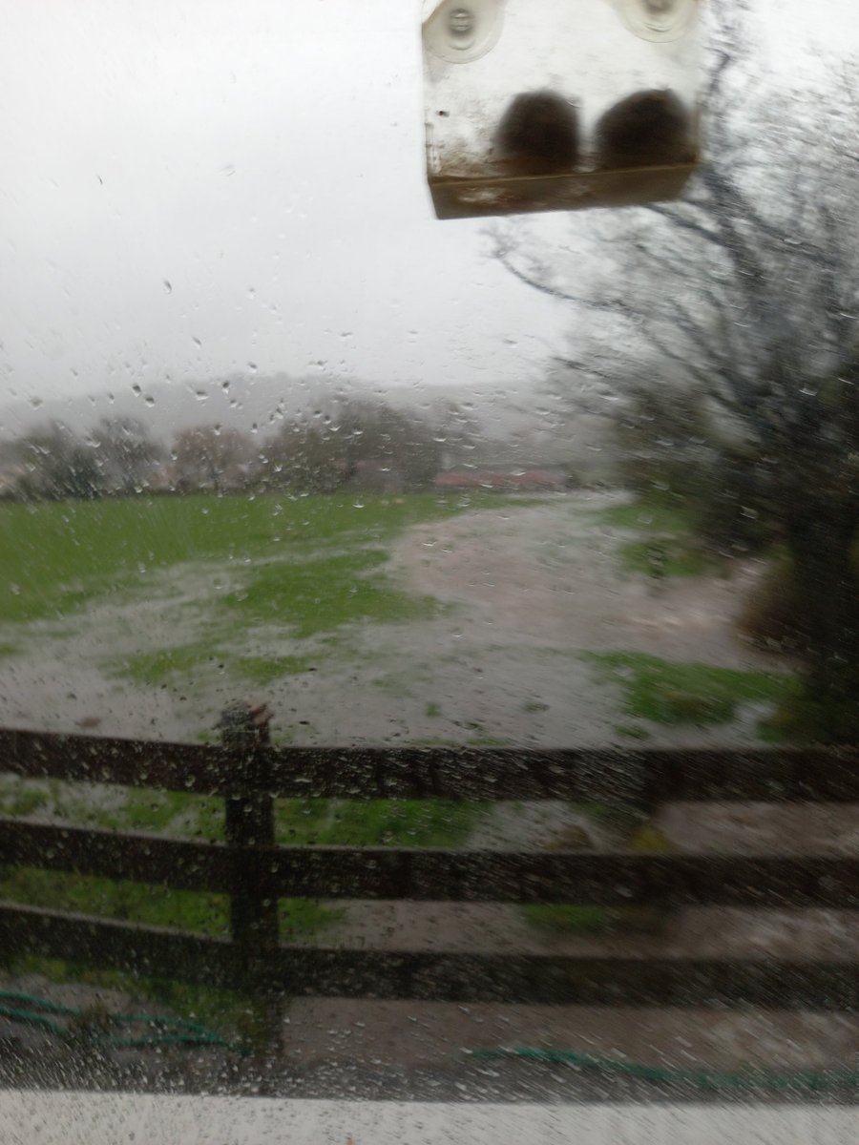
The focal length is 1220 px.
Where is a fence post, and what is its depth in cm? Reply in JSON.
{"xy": [252, 857], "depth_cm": 399.1}
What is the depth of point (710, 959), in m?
3.80
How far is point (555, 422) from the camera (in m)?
3.85
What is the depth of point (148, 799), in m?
4.09
